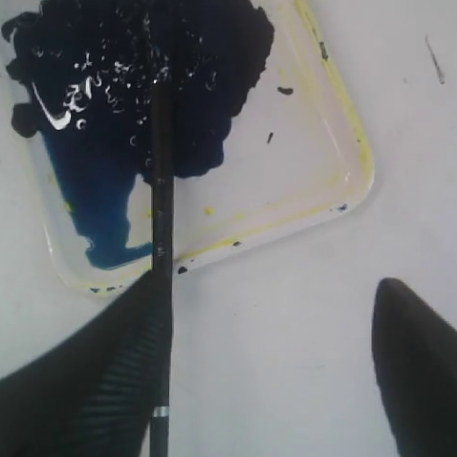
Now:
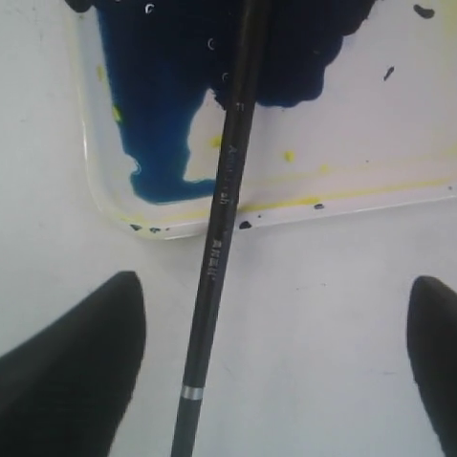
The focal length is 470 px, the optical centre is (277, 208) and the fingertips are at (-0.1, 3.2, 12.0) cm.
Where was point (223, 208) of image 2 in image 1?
[161, 259]
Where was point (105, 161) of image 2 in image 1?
[64, 244]
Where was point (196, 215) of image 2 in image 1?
[142, 270]
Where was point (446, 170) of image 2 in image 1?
[325, 198]
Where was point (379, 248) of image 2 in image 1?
[290, 266]
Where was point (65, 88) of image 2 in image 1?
[24, 196]
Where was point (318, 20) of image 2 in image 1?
[210, 109]
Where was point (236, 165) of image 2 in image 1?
[166, 225]
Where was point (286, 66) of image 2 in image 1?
[193, 146]
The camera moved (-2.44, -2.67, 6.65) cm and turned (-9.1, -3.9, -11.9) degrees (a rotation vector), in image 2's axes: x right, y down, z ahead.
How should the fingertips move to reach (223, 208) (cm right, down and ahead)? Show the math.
Same point in image 1: (161, 259)
Lens distortion: small
With the camera's turn undone = (161, 259) rotated by (9.1, 3.9, 11.9) degrees = (194, 163)
Shift in y = 163 − 208 = -45 px
Pixels from centre = 163 − 208 = -45 px
Depth = (focal length × move down − pixels from centre × move ahead) ÷ shift = (470 × (-2.67) − (-45) × 6.65) ÷ (-45) = (-1254.9 − (-299.25)) ÷ (-45) = -955.65 ÷ (-45) = 21.2 cm
Right of the camera = (x − centre x) × depth ÷ focal length = (223 − 277) × 21.2 ÷ 470 = -2.4 cm
Down from the camera = (y − centre y) × depth ÷ focal length = (208 − 208) × 21.2 ÷ 470 = 0.0 cm
From the fingertips = (right, down, depth) − fingertips = (-2.4, 0.0, 21.2) − (-0.1, 3.2, 12.0) = (-2.3, -3.2, 9.2) cm
Would the fingertips close on that exact spot? no
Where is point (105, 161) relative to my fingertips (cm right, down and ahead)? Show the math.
Same point in image 1: (64, 244)
Lens distortion: small
With the camera's turn undone = (64, 244) rotated by (9.1, 3.9, 11.9) degrees = (105, 129)
Shift in y = 129 − 161 = -32 px
Pixels from centre = 129 − 208 = -79 px
Depth = (focal length × move down − pixels from centre × move ahead) ÷ shift = (470 × (-2.67) − (-79) × 6.65) ÷ (-32) = (-1254.9 − (-525.35)) ÷ (-32) = -729.55 ÷ (-32) = 22.8 cm
Right of the camera = (x − centre x) × depth ÷ focal length = (105 − 277) × 22.8 ÷ 470 = -8.3 cm
Down from the camera = (y − centre y) × depth ÷ focal length = (161 − 208) × 22.8 ÷ 470 = -2.3 cm
From the fingertips = (right, down, depth) − fingertips = (-8.3, -2.3, 22.8) − (-0.1, 3.2, 12.0) = (-8.2, -5.5, 10.8) cm
Would the fingertips close on that exact spot? no
